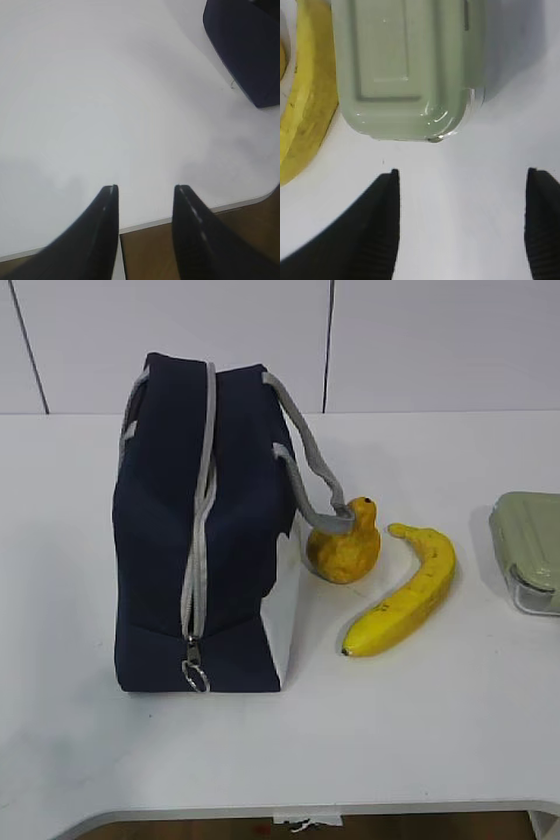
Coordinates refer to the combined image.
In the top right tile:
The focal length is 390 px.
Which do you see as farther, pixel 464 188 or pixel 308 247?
pixel 464 188

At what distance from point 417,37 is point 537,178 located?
0.139 meters

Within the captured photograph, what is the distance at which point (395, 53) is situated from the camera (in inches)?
9.25

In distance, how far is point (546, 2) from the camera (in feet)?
0.767

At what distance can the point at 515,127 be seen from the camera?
0.260 m

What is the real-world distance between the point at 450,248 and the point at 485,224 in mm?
40

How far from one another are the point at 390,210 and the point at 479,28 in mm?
150

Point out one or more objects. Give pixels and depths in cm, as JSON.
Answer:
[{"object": "lunch box", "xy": [406, 34], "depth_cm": 22.8}, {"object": "banana", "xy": [305, 94], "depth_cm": 32.5}]

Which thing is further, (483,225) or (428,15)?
(483,225)

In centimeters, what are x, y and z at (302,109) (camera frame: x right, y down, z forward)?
(-9.5, -2.6, 33.0)

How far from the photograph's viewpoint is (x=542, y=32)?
0.238 m

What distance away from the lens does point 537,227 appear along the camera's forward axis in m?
0.103

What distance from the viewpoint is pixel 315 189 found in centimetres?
39.5

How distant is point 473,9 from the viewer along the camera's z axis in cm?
21.6

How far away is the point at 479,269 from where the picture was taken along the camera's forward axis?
29.5 cm

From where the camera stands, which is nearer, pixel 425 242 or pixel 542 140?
pixel 542 140

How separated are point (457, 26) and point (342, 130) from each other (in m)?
0.184

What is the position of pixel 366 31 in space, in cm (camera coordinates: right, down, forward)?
(-3.4, -6.9, 24.6)
